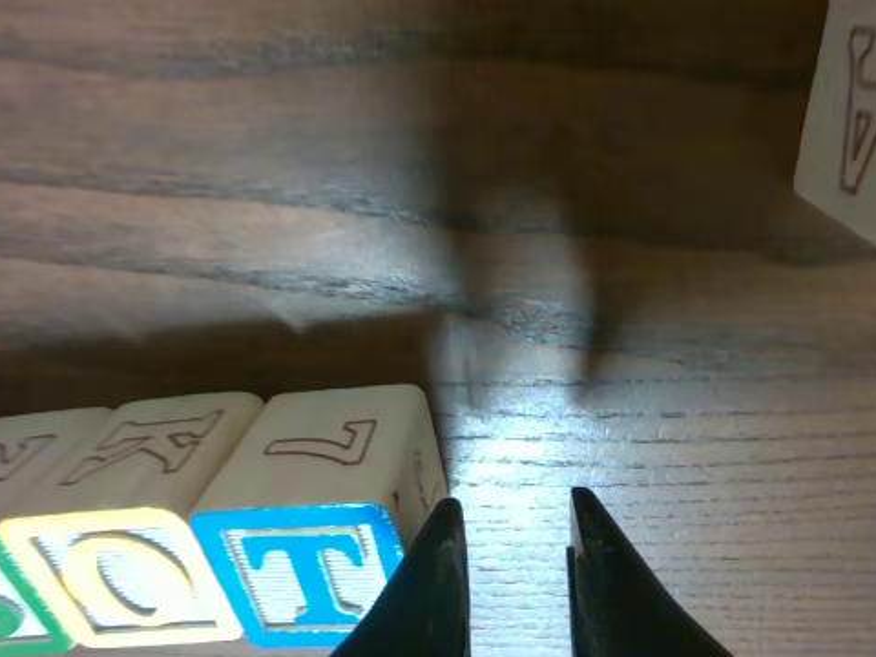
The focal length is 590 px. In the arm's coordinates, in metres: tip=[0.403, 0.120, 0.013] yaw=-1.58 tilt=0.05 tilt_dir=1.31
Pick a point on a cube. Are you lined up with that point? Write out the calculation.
Cube: pixel (329, 486)
Spot straight below the gripper: (504, 459)
Error right in the picture ≈ -0.024 m
Error up in the picture ≈ 0.016 m, ignoring height (the point only appears below the landing spot because of the viewpoint)
Picture right, in the arm's axes = (cos(yaw), sin(yaw)) = (cos(-1.58), sin(-1.58)) = (-0.009, -1.000)
Picture up, in the arm's axes = (-sin(yaw), cos(yaw)) = (1.000, -0.009)
Move = error right × picture right + error up × picture up = -0.024 × (-0.009, -1.000) + 0.016 × (1.000, -0.009) = (0.016, 0.024) m
Target = tip + move = (0.403, 0.120) + (0.016, 0.024) = (0.419, 0.144) m
Length of the move = √(0.016² + 0.024²) = 0.029 m
Lined up (within 0.02 m)? 0.029 ≥ 0.02, so no
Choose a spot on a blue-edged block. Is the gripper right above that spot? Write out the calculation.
Blue-edged block: pixel (305, 559)
Spot straight below the gripper: (504, 459)
Error right in the picture ≈ -0.028 m
Error up in the picture ≈ 0.005 m, ignoring height (the point only appears below the landing spot because of the viewpoint)
Picture right, in the arm's axes = (cos(yaw), sin(yaw)) = (cos(-1.58), sin(-1.58)) = (-0.009, -1.000)
Picture up, in the arm's axes = (-sin(yaw), cos(yaw)) = (1.000, -0.009)
Move = error right × picture right + error up × picture up = -0.028 × (-0.009, -1.000) + 0.005 × (1.000, -0.009) = (0.005, 0.028) m
Target = tip + move = (0.403, 0.120) + (0.005, 0.028) = (0.408, 0.148) m
Length of the move = √(0.005² + 0.028²) = 0.028 m
Lined up (within 0.02 m)? 0.028 ≥ 0.02, so no
